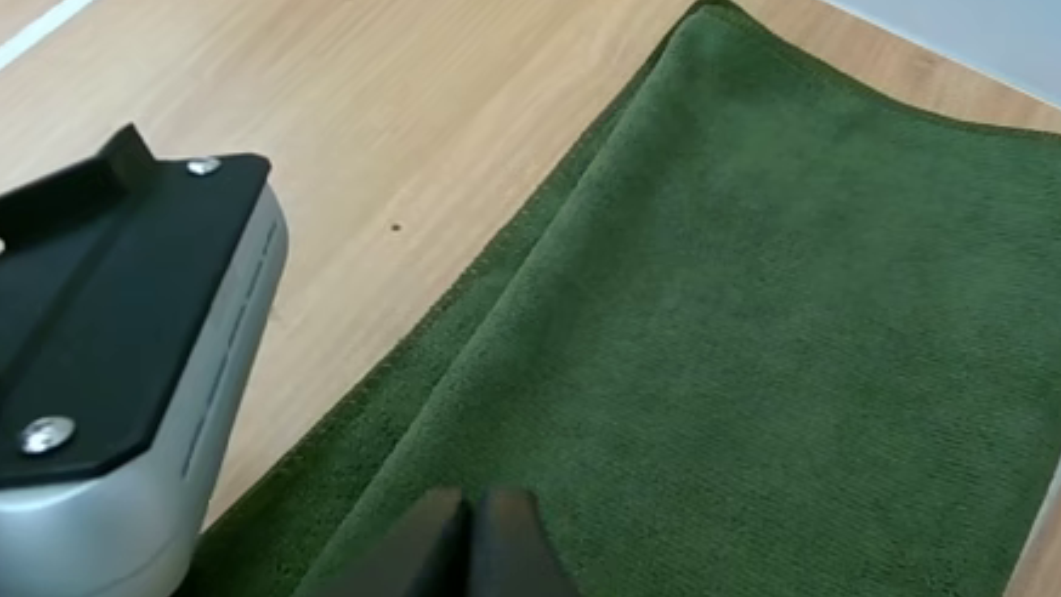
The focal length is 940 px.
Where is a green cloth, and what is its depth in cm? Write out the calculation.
Location: (780, 340)
Edges: (443, 301), (1022, 539)
Span in the image = √((1022 - 443)² + (539 - 301)²) = 626 px
Physical span ≈ 20.2 cm
Distance = focal length × physical span / span in the image = 940 × 20.2 / 626 = 30.3 cm
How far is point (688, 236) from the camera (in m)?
0.34
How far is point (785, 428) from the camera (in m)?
0.30
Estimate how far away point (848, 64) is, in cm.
39.1
